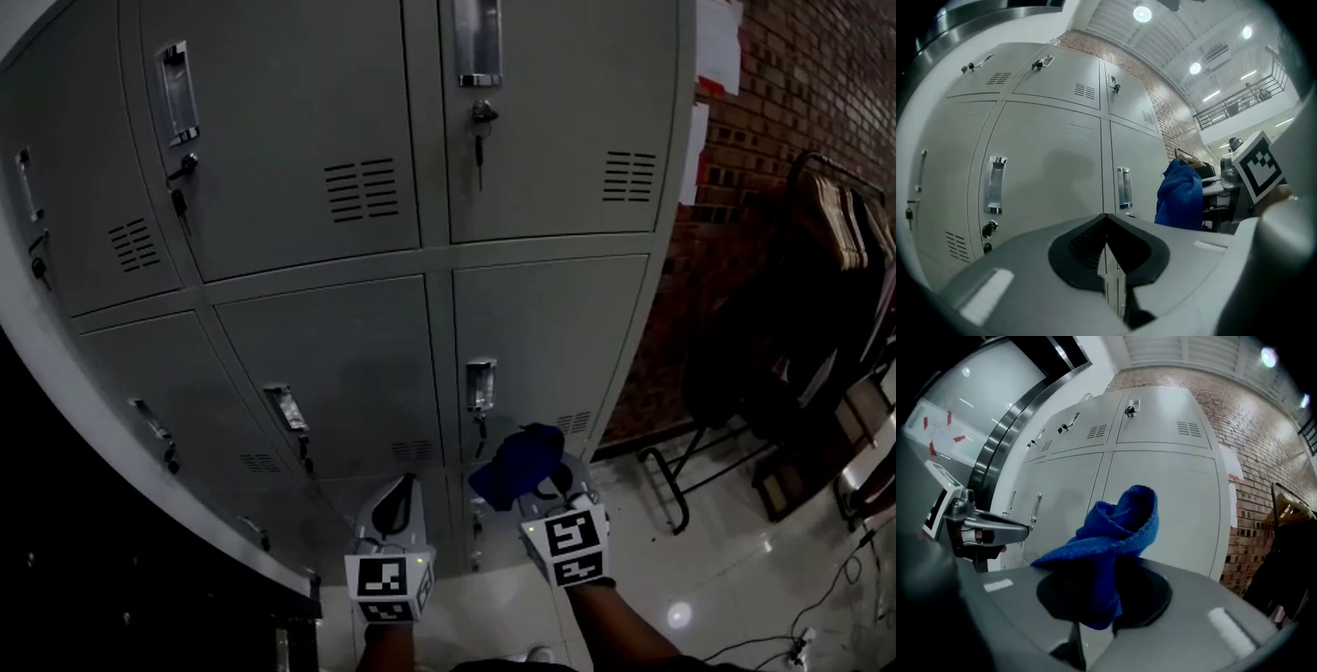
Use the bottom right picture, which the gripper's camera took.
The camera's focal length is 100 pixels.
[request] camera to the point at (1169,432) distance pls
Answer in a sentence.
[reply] The point at (1169,432) sits about 0.214 m away.
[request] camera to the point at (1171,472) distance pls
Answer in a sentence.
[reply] The point at (1171,472) sits about 0.191 m away.
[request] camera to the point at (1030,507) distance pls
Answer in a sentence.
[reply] The point at (1030,507) sits about 0.339 m away.
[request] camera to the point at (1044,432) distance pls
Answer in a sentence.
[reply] The point at (1044,432) sits about 0.508 m away.
